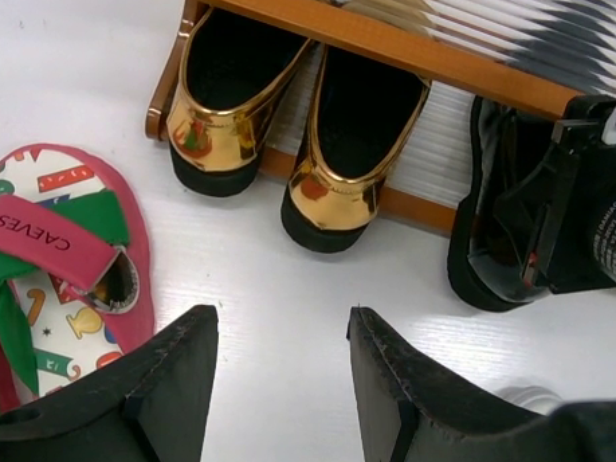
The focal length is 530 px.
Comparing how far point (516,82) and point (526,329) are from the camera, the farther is point (526,329).
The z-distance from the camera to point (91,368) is 36.1 centimeters.
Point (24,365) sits 34.4 centimeters from the camera.
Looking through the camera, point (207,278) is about 42.5 centimeters away.
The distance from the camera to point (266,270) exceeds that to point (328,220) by 6.5 centimeters.
